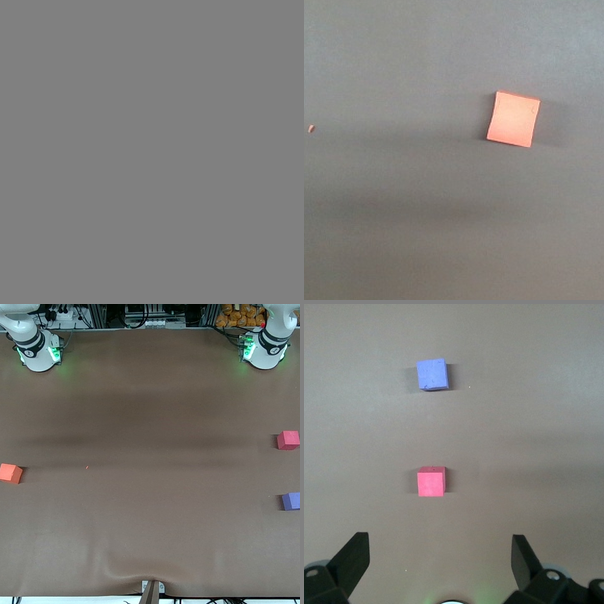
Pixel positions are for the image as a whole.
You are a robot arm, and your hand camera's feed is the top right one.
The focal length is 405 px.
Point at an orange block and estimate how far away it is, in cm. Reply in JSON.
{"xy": [514, 119], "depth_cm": 53.4}
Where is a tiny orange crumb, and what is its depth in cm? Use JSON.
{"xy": [312, 129], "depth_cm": 59.9}
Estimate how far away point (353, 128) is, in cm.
59.6
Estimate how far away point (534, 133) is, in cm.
59.0
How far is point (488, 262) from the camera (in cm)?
64.8
